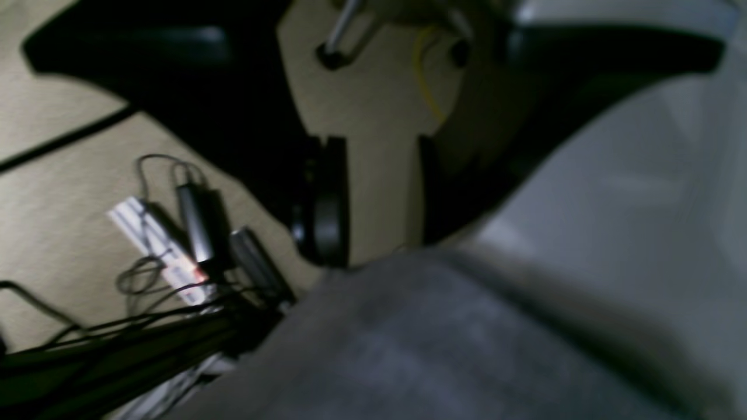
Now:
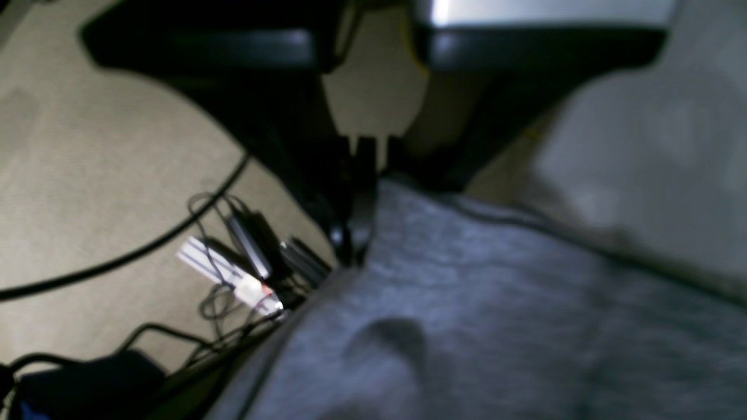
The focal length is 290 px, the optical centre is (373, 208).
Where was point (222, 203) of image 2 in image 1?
[179, 169]
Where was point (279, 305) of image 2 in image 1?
[207, 298]
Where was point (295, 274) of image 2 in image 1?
[238, 269]
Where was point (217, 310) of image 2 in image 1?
[138, 286]
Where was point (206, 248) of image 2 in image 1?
[144, 214]
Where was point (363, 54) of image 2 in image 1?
[376, 61]
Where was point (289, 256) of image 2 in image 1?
[237, 247]
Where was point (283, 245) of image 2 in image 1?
[235, 233]
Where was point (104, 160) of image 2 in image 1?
[70, 91]
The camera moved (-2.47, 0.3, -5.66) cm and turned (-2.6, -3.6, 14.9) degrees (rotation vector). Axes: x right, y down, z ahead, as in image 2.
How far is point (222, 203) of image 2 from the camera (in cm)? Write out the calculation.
In image 1: (179, 169)
Lens distortion: too large to triangulate
Depth: about 87.3 cm
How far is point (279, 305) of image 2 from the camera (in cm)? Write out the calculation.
In image 1: (207, 298)
Lens distortion: too large to triangulate
Depth: about 76.8 cm
